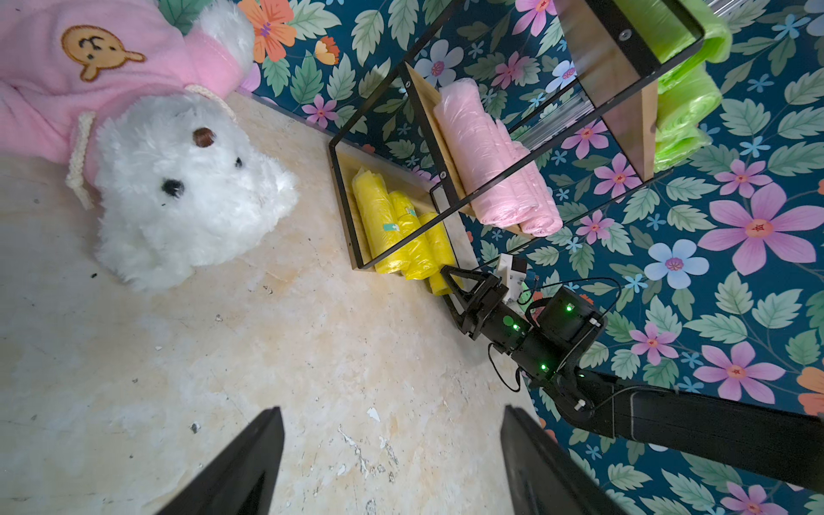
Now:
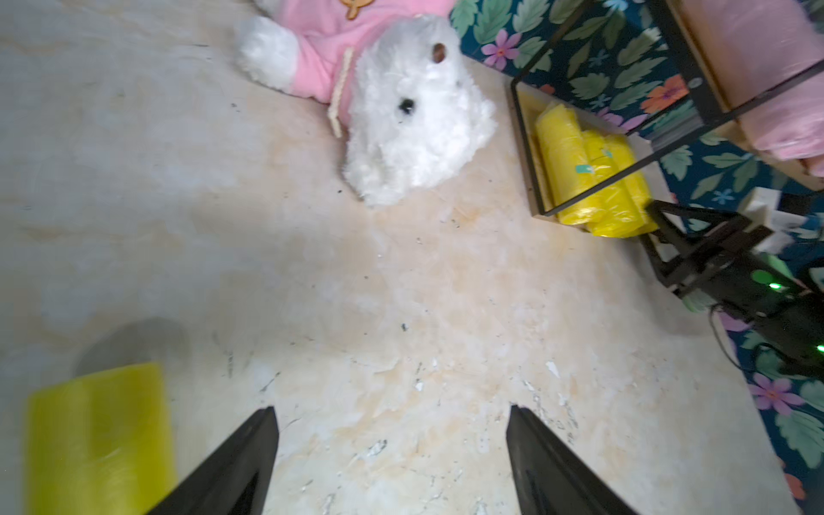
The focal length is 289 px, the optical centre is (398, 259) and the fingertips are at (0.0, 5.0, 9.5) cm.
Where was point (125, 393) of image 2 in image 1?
out of view
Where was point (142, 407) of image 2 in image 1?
out of view
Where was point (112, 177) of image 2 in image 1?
out of view
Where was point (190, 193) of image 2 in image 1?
out of view
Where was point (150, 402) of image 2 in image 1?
out of view
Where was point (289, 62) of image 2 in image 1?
out of view
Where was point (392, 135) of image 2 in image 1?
[154, 217]
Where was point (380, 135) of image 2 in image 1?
[140, 216]
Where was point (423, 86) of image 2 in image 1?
[188, 168]
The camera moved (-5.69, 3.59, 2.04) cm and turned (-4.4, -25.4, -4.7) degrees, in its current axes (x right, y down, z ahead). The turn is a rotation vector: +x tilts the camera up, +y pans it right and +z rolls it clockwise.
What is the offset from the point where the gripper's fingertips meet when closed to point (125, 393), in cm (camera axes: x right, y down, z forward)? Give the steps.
Same point in image 1: out of view, so can't triangulate
Estimated depth ≈ 13.7 cm
Right of the camera ≈ -13.0 cm
Down from the camera ≈ 6.0 cm
Offset = (right, down, depth) - fingertips = (-13.0, 6.0, 13.7) - (0.0, 5.0, 9.5) = (-13.0, 1.0, 4.2) cm
Between the fingers? no
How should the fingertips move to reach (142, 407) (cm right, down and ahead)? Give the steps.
Same point in image 1: out of view, so can't triangulate
Estimated depth ≈ 13.8 cm
Right of the camera ≈ -12.3 cm
Down from the camera ≈ 6.7 cm
Offset = (right, down, depth) - fingertips = (-12.3, 6.7, 13.8) - (0.0, 5.0, 9.5) = (-12.3, 1.7, 4.3) cm
Between the fingers? no
